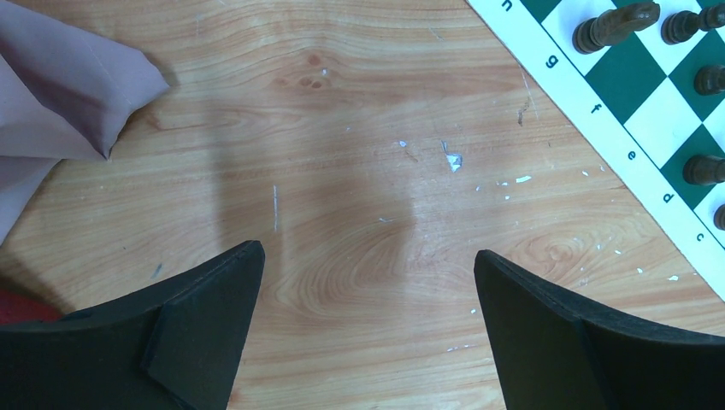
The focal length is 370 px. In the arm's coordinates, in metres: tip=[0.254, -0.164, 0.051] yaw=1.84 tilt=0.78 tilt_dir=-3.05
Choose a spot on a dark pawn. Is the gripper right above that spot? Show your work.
Dark pawn: at (703, 172)
Spot straight below the gripper: (353, 234)
Gap right in the picture ≈ 0.200 m
Gap up in the picture ≈ 0.034 m
Picture right, in the arm's axes = (cos(yaw), sin(yaw)) = (cos(1.84), sin(1.84)) = (-0.266, 0.964)
Picture up, in the arm's axes = (-sin(yaw), cos(yaw)) = (-0.964, -0.266)
Move = gap right · picture right + gap up · picture up = 0.200 · (-0.266, 0.964) + 0.034 · (-0.964, -0.266) = (-0.086, 0.184) m
Target = tip + move = (0.254, -0.164) + (-0.086, 0.184) = (0.168, 0.020) m
Distance to move = √((-0.086)² + 0.184²) = 0.203 m
Lined up (within 0.02 m)? 0.203 ≥ 0.02, so no
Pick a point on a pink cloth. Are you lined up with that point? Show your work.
Pink cloth: at (79, 80)
Spot straight below the gripper: (353, 234)
Gap right in the picture ≈ -0.112 m
Gap up in the picture ≈ 0.066 m
Picture right, in the arm's axes = (cos(yaw), sin(yaw)) = (cos(1.84), sin(1.84)) = (-0.266, 0.964)
Picture up, in the arm's axes = (-sin(yaw), cos(yaw)) = (-0.964, -0.266)
Move = gap right · picture right + gap up · picture up = -0.112 · (-0.266, 0.964) + 0.066 · (-0.964, -0.266) = (-0.034, -0.126) m
Target = tip + move = (0.254, -0.164) + (-0.034, -0.126) = (0.220, -0.290) m
Distance to move = √((-0.034)² + (-0.126)²) = 0.131 m
Lined up (within 0.02 m)? 0.131 ≥ 0.02, so no
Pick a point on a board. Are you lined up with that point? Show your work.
Board: at (620, 89)
Spot straight below the gripper: (353, 234)
Gap right in the picture ≈ 0.147 m
Gap up in the picture ≈ 0.080 m
Picture right, in the arm's axes = (cos(yaw), sin(yaw)) = (cos(1.84), sin(1.84)) = (-0.266, 0.964)
Picture up, in the arm's axes = (-sin(yaw), cos(yaw)) = (-0.964, -0.266)
Move = gap right · picture right + gap up · picture up = 0.147 · (-0.266, 0.964) + 0.080 · (-0.964, -0.266) = (-0.116, 0.120) m
Target = tip + move = (0.254, -0.164) + (-0.116, 0.120) = (0.138, -0.044) m
Distance to move = √((-0.116)² + 0.120²) = 0.167 m
Lined up (within 0.02 m)? 0.167 ≥ 0.02, so no
